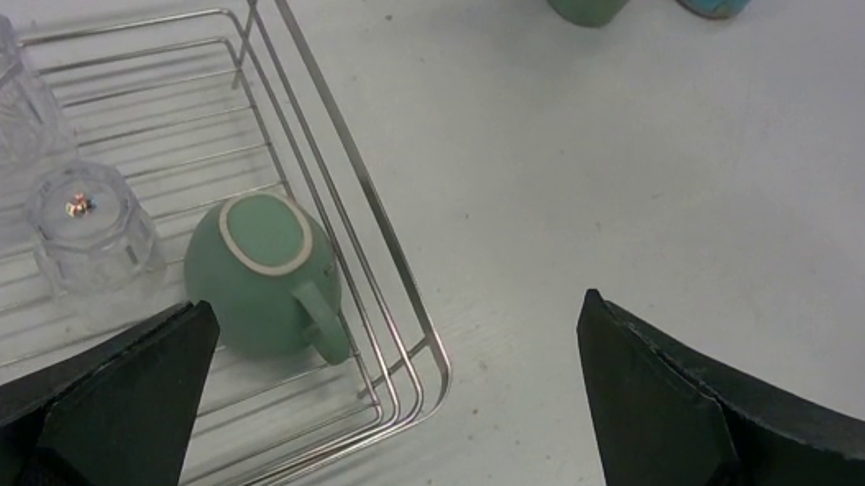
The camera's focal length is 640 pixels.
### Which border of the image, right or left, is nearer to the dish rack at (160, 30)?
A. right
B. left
B

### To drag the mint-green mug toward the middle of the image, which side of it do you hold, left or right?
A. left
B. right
B

